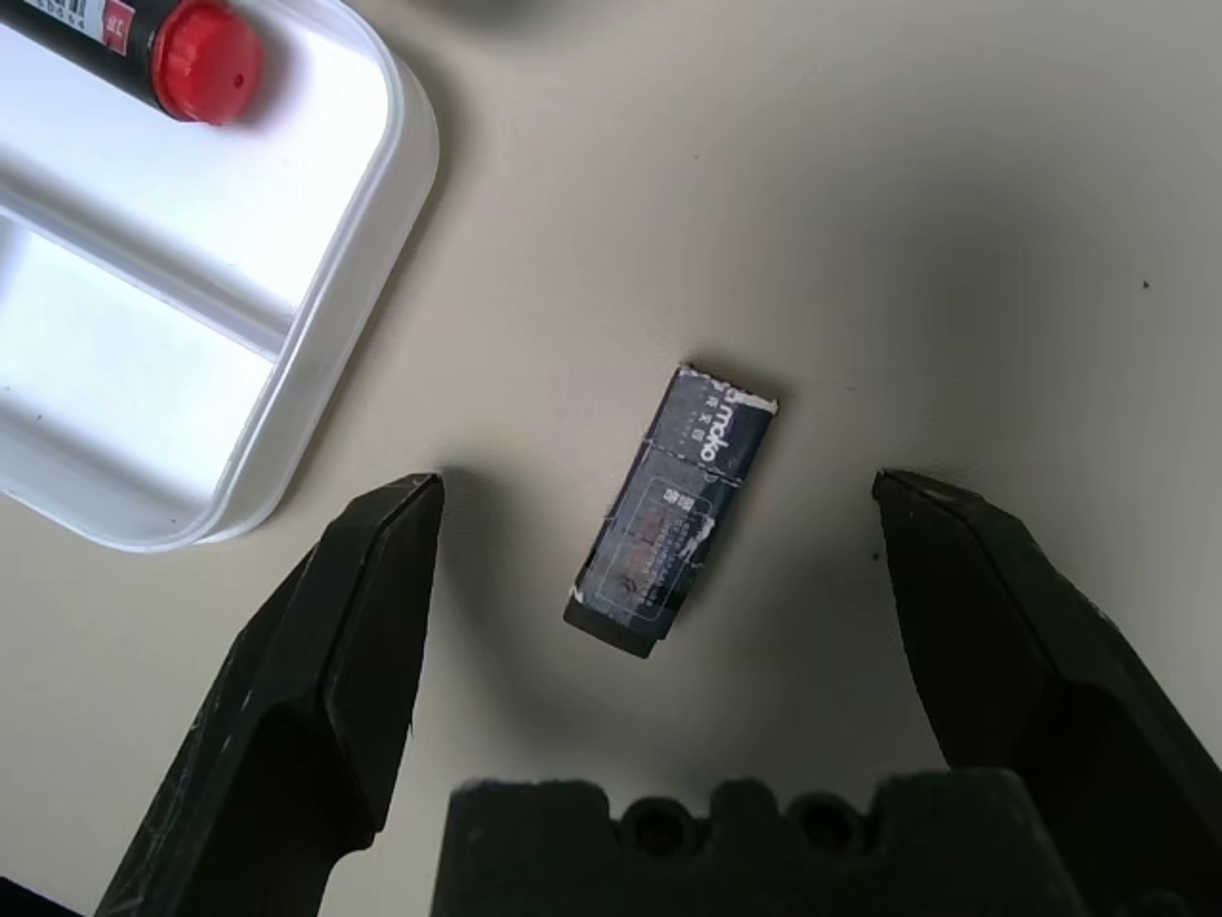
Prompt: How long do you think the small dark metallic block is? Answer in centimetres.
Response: 4.3

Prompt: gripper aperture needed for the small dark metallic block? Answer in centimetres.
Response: 1.6

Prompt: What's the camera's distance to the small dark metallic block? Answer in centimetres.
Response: 11.0

